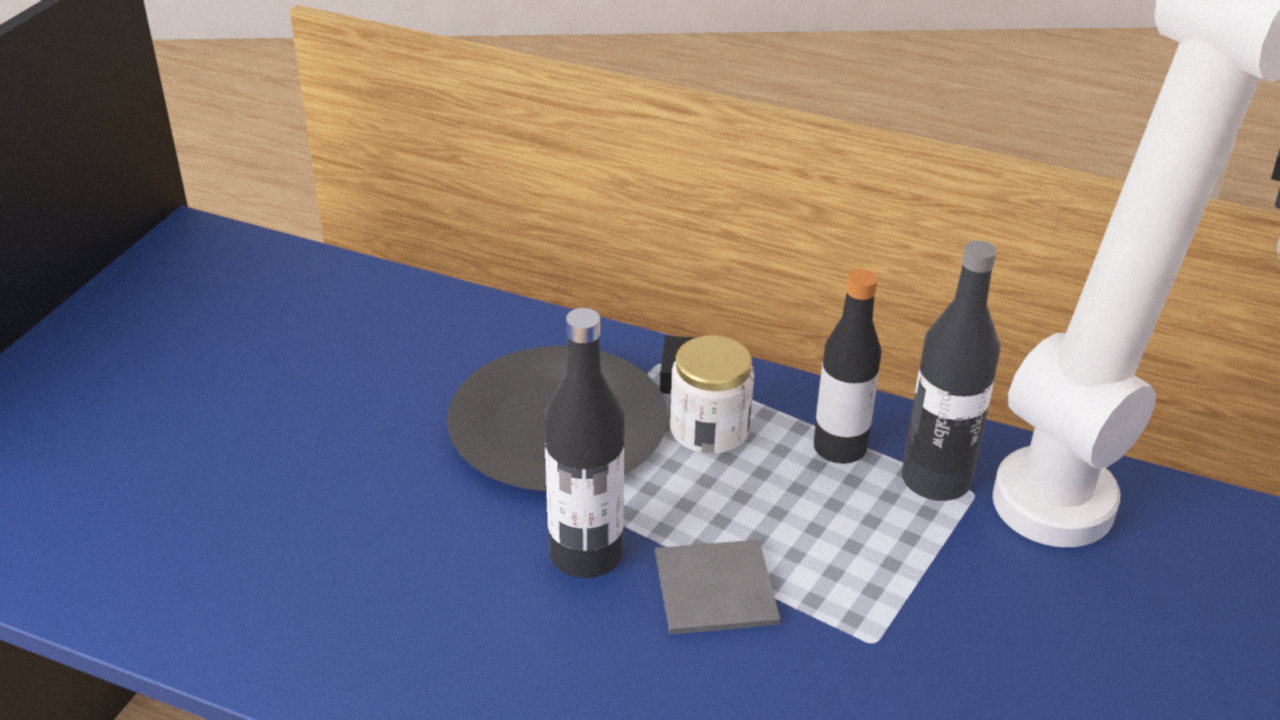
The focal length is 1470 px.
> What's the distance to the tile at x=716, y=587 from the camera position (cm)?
I'd estimate 146 centimetres.
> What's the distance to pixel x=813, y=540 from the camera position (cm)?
I'd estimate 152 centimetres.
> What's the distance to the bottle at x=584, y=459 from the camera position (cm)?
I'd estimate 137 centimetres.
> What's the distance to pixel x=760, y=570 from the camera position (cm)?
I'd estimate 148 centimetres.
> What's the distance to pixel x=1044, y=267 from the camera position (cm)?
I'd estimate 191 centimetres.
